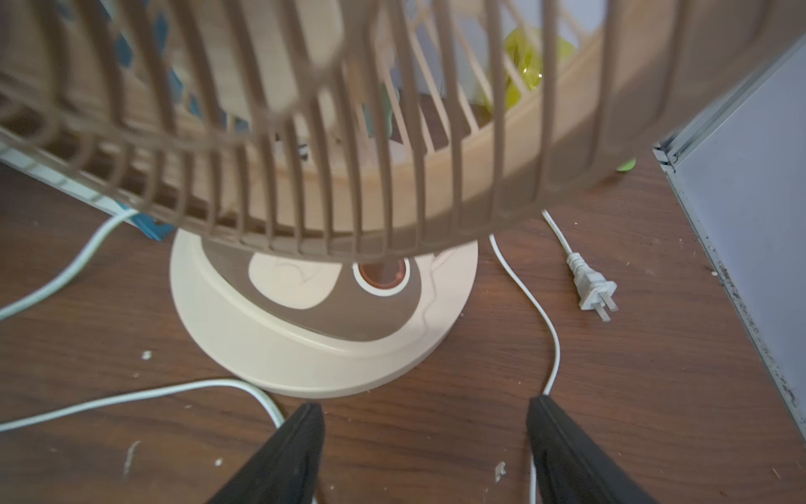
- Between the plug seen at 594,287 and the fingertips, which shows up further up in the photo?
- the plug seen at 594,287
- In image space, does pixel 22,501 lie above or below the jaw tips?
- below
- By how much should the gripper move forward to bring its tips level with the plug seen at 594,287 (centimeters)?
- 11.6 centimeters
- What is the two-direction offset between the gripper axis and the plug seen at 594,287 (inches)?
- 5.3 inches right, 1.1 inches down
